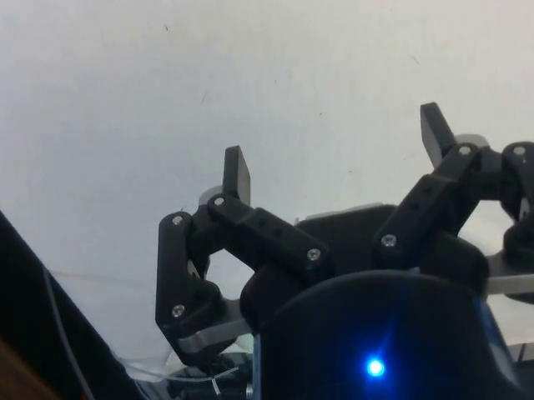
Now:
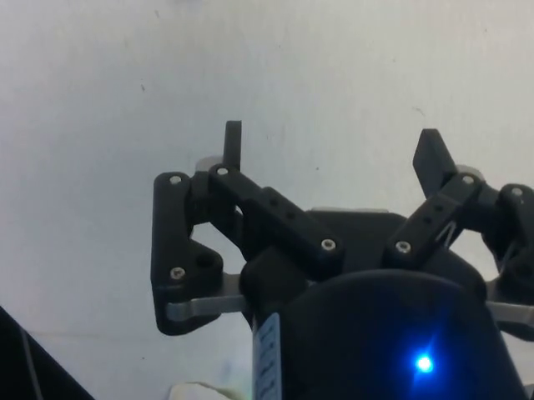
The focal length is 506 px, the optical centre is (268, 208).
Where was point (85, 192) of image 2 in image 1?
[109, 129]
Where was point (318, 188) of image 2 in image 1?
[321, 134]
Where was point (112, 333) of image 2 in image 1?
[126, 275]
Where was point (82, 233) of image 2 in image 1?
[104, 171]
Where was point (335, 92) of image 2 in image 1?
[339, 39]
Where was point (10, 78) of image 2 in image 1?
[49, 16]
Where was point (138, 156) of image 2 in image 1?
[159, 95]
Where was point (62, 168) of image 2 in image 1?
[90, 105]
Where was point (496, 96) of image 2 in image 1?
[483, 47]
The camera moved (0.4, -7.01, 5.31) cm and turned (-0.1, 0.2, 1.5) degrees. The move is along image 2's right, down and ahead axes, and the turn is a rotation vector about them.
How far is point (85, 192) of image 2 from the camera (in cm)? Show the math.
In image 1: (109, 129)
Lens distortion: small
With the camera's turn undone = (109, 129) rotated by (0.1, -0.2, -1.5) degrees = (105, 132)
Shift in y = 132 - 192 = -60 px
Pixels from centre = 132 - 208 = -76 px
Depth = (focal length × move down - pixels from centre × move ahead) / shift = (506 × (-7.01) - (-76) × 5.31) / (-60) = (-3547.06 - (-403.56)) / (-60) = -3143.5 / (-60) = 52.4 cm
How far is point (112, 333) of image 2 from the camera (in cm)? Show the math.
In image 1: (126, 275)
Lens distortion: small
With the camera's turn undone = (126, 275) rotated by (0.1, -0.2, -1.5) degrees = (126, 278)
Shift in y = 278 - 333 = -55 px
Pixels from centre = 278 - 208 = 70 px
Depth = (focal length × move down - pixels from centre × move ahead) / shift = (506 × (-7.01) - 70 × 5.31) / (-55) = (-3547.06 - 371.7) / (-55) = -3918.76 / (-55) = 71.3 cm
